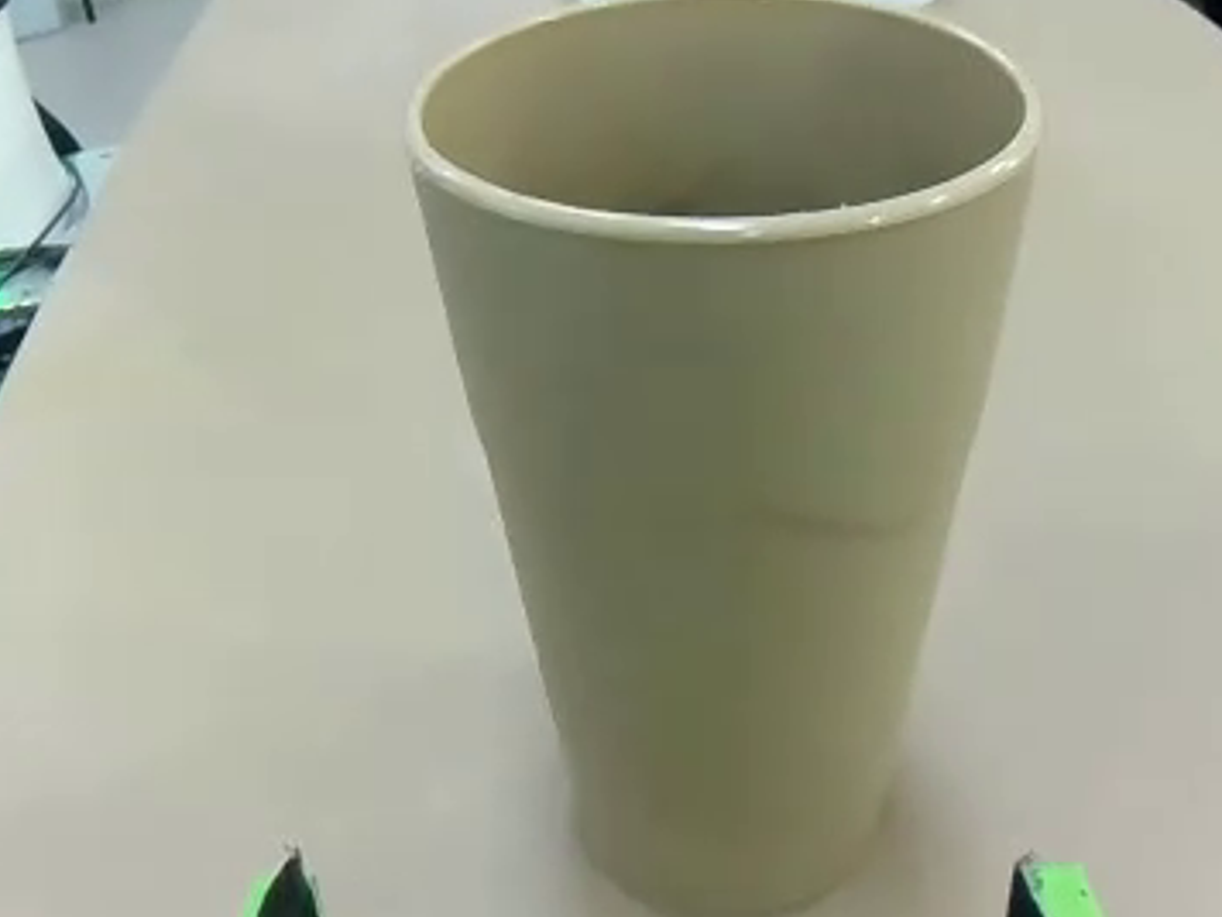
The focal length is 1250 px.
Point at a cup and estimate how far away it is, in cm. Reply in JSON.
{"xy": [725, 444], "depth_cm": 15.1}
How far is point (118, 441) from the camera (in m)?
0.374
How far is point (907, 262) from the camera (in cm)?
13.8
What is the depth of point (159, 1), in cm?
352.2
